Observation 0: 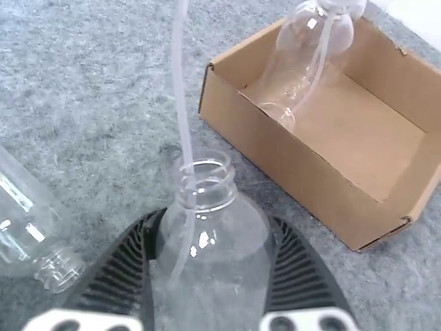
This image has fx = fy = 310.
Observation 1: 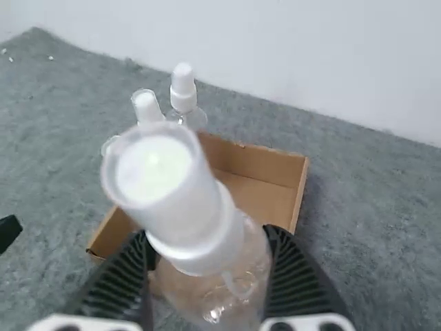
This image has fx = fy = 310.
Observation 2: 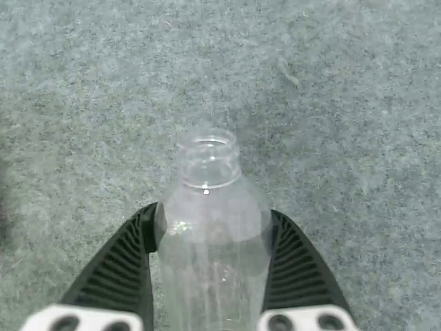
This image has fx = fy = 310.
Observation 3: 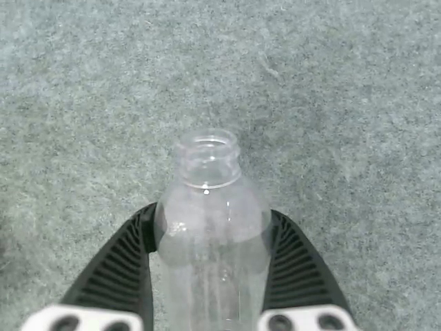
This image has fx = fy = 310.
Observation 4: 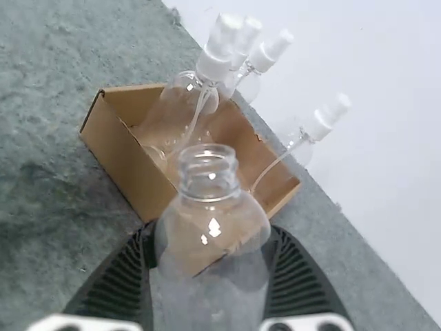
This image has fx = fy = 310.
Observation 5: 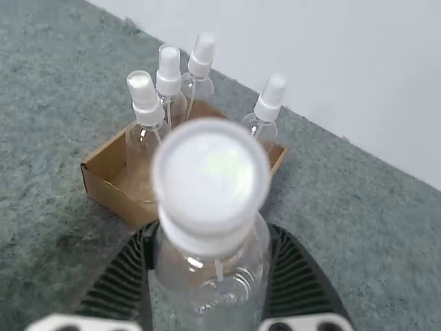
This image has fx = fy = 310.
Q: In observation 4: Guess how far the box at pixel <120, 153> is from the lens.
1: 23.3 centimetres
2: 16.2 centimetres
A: 1
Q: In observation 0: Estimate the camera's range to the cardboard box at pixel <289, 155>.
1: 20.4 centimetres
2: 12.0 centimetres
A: 1
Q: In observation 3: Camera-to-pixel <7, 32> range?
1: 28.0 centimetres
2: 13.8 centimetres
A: 1
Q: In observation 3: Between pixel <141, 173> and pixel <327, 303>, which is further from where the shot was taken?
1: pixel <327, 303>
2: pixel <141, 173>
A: 2
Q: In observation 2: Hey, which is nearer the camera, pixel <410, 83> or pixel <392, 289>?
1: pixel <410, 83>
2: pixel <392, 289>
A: 2
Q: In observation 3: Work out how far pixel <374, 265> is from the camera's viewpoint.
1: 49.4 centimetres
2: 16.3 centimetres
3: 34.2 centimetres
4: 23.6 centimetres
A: 4
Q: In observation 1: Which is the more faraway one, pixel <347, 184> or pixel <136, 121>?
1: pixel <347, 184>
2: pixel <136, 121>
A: 2
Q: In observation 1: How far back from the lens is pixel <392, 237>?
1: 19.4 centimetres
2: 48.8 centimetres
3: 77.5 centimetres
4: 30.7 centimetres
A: 4
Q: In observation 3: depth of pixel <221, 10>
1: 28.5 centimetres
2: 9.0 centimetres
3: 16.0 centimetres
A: 1
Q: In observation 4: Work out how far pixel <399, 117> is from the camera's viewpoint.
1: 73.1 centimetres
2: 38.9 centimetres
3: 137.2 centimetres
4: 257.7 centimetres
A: 2
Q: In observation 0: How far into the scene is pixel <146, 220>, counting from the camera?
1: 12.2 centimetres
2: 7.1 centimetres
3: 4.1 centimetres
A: 1
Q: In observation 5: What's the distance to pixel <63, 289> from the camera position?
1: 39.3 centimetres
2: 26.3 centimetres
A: 2
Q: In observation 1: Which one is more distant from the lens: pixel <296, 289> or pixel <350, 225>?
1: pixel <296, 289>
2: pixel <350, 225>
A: 2
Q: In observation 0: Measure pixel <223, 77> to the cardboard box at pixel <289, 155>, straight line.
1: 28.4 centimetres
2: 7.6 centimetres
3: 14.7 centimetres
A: 2
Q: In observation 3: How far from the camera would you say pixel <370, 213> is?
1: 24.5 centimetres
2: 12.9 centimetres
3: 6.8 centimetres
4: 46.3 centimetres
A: 1
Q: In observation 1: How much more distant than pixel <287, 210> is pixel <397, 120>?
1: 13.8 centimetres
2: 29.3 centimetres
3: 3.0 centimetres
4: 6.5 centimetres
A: 4
